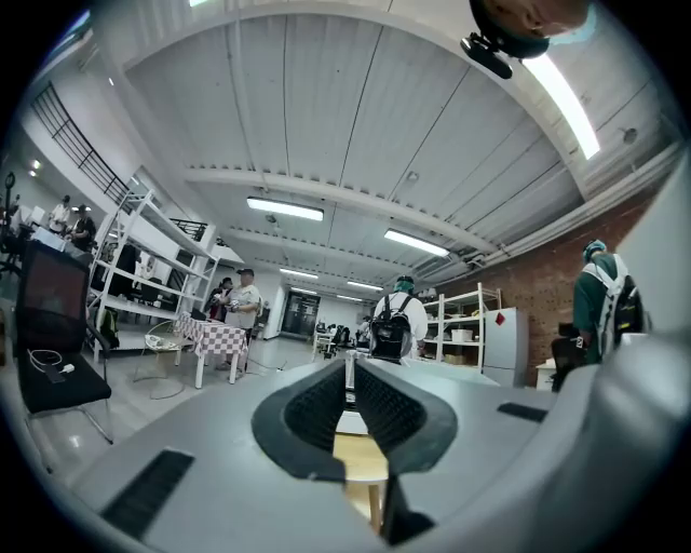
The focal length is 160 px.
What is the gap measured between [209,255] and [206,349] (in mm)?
2237

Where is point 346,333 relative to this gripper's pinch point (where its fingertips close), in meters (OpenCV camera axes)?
(-0.083, 1.850, 5.274)

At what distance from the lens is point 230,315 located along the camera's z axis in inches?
83.29

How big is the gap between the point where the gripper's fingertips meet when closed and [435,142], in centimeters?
210.8

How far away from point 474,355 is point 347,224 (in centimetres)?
362.5

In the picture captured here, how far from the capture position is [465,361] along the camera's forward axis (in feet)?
8.203

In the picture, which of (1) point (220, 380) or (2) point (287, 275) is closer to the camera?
(1) point (220, 380)

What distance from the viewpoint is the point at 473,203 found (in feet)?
6.330

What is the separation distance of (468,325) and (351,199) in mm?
3433

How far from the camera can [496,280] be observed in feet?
8.376

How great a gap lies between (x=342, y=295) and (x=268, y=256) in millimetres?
2761

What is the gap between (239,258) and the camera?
509.4 cm

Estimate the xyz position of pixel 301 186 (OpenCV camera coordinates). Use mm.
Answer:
(-641, -1259, 2039)

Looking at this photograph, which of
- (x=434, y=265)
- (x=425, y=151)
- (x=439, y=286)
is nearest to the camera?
(x=425, y=151)

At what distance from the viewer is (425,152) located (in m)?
1.457

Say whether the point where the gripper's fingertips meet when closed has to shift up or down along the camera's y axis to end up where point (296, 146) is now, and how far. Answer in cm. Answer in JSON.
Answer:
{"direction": "up", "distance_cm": 162.7}

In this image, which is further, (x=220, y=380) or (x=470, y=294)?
(x=470, y=294)

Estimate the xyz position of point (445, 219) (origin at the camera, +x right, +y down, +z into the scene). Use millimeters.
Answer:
(1611, -958, 2400)

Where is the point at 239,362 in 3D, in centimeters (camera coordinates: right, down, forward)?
(-164.2, 128.3, 203.0)

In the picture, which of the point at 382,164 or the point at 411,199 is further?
the point at 411,199

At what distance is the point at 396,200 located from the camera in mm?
2236

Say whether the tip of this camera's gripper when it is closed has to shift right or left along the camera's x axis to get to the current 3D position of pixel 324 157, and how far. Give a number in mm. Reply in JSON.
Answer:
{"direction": "left", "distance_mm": 299}

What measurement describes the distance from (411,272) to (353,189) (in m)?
2.965

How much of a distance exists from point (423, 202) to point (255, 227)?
140.82 inches

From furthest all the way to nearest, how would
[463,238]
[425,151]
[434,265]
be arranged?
1. [434,265]
2. [463,238]
3. [425,151]

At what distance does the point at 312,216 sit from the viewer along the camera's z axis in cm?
231.5

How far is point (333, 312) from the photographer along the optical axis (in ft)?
18.224
